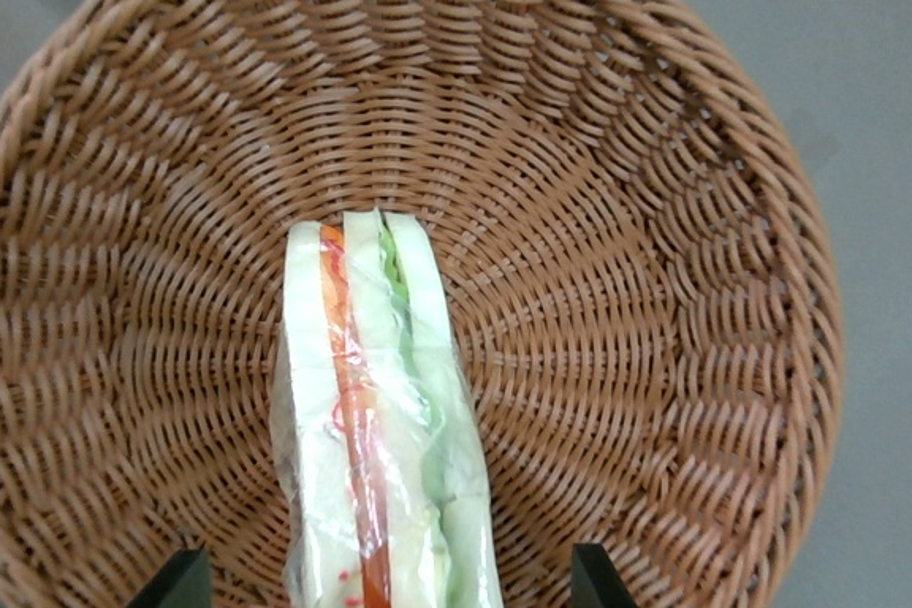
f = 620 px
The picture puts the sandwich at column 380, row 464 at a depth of 15.6 centimeters.
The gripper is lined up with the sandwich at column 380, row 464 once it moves 0.1 centimeters to the left and 2.0 centimeters up.
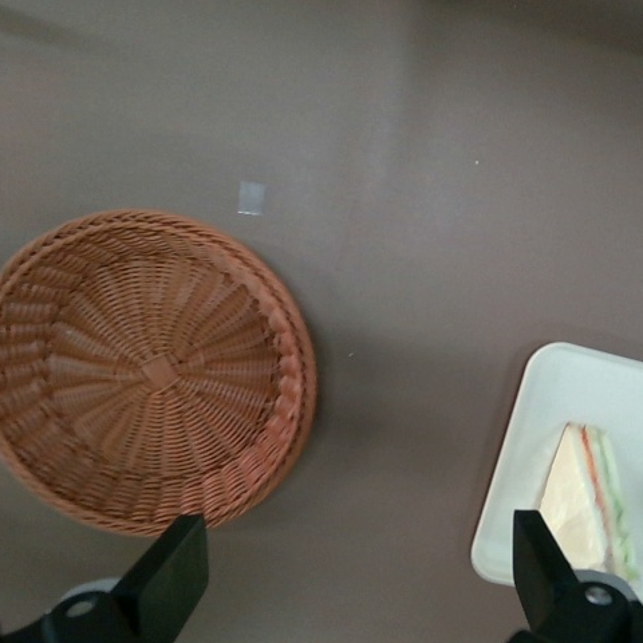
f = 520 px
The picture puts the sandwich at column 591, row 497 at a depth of 48.8 centimeters.
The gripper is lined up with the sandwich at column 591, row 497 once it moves 19.9 centimeters to the right and 15.8 centimeters down.
